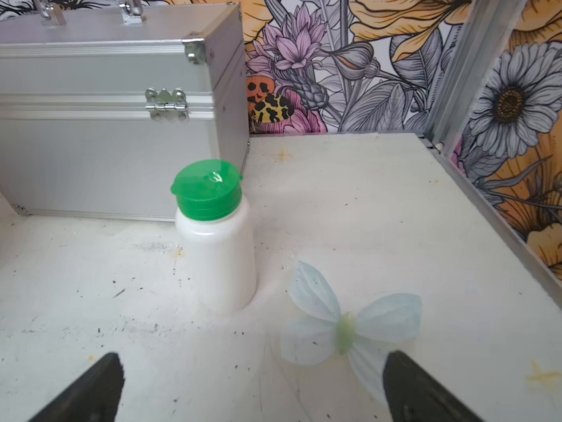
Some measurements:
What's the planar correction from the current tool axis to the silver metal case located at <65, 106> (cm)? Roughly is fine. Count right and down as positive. [-15, -6]
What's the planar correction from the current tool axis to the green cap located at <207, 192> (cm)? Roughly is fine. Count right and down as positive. [-2, -3]
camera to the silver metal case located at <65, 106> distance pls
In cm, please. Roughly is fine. 21
